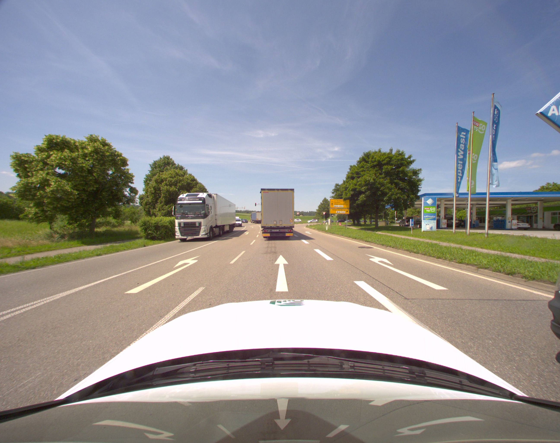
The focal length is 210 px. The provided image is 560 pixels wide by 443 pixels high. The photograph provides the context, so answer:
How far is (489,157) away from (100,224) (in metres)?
37.9

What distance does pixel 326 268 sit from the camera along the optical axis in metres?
6.69

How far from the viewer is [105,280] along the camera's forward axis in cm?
560

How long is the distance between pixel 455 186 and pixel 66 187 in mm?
30527

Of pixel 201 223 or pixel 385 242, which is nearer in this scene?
pixel 385 242

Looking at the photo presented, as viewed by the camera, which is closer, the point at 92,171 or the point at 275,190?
the point at 275,190

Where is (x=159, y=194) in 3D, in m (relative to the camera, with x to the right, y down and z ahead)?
(-21.19, -4.34, 35.56)

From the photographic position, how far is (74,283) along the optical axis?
529 centimetres

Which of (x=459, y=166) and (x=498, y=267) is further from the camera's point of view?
(x=459, y=166)

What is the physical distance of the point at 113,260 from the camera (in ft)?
28.7

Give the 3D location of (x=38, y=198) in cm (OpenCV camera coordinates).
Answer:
(-1691, -150, 1444)

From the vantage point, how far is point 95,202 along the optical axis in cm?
1780

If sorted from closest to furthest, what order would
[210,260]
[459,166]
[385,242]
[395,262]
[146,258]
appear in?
[395,262] < [210,260] < [146,258] < [385,242] < [459,166]

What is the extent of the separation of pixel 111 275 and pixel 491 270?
34.7 ft

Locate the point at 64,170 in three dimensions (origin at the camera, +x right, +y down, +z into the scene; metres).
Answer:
(-17.47, -3.94, 16.70)

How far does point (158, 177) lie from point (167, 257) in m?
29.2

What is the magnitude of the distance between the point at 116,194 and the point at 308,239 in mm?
18075

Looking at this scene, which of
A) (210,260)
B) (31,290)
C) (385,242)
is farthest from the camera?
(385,242)

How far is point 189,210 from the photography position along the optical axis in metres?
17.9

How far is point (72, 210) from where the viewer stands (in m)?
16.4

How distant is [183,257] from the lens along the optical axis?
909 centimetres

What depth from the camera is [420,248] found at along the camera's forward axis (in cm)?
901

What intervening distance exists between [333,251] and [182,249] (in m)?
8.23
